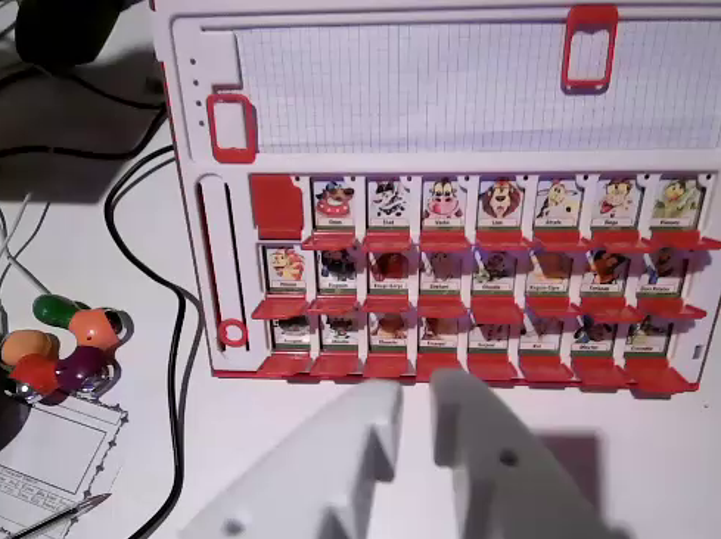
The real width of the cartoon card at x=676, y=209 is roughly 24mm.
